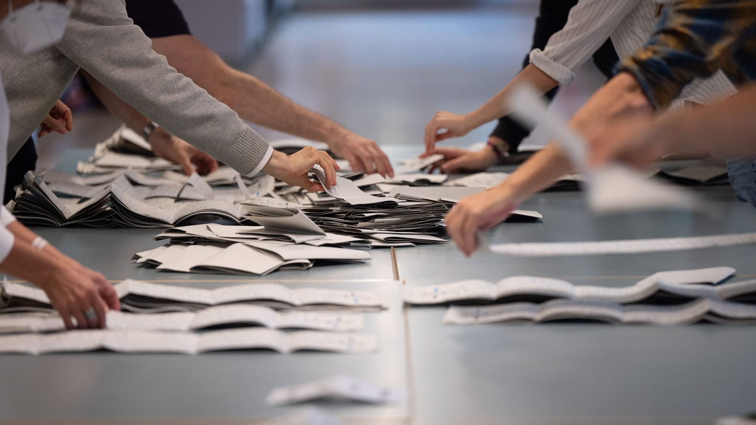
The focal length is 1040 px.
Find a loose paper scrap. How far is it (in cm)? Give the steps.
Location: (603, 178)
Edges: (508, 100), (709, 212)
Size in pixels = √((709 − 508)² + (212 − 100)²) = 230 px
Real size ≈ 28.2 cm
Distance = focal length × real size / size in pixels = 1040 × 28.2 / 230 = 127.5 cm
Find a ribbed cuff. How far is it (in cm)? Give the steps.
Location: (247, 153)
Edges: (230, 166), (264, 139)
Size in pixels = √((264 − 230)² + (166 − 139)²) = 43 px
Real size ≈ 7.8 cm
Distance = focal length × real size / size in pixels = 1040 × 7.8 / 43 = 188.7 cm
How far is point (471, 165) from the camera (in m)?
2.419
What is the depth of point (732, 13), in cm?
140.2
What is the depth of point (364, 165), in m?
2.229
